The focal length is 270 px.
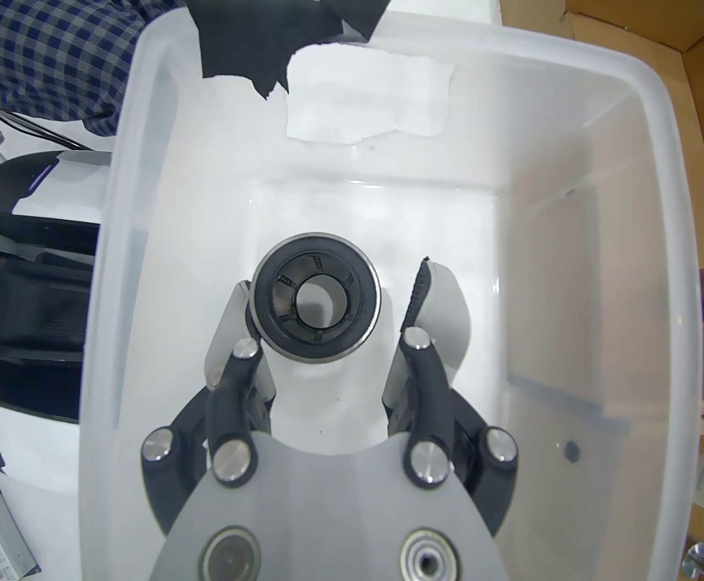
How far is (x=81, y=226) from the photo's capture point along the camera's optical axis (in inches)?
15.75

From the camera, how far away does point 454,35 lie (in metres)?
0.084

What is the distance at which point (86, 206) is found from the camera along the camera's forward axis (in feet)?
1.325

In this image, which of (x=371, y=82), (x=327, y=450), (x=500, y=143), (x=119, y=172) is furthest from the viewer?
(x=327, y=450)

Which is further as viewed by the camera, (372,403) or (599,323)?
(372,403)

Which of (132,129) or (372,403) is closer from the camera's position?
(132,129)

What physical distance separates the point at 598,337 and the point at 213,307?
0.660ft

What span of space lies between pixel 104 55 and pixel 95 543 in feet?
1.371

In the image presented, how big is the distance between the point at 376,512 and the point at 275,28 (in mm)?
139

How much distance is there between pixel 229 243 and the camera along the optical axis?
171mm

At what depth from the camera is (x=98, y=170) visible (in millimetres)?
422

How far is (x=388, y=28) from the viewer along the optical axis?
0.083 m

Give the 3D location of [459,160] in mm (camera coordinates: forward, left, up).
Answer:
(152, -69, 71)

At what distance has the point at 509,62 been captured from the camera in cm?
8.9

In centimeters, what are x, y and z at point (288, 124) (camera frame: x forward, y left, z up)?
(12.9, 2.7, 7.8)

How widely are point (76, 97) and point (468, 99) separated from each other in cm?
42.6

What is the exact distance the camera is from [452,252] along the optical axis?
176 mm
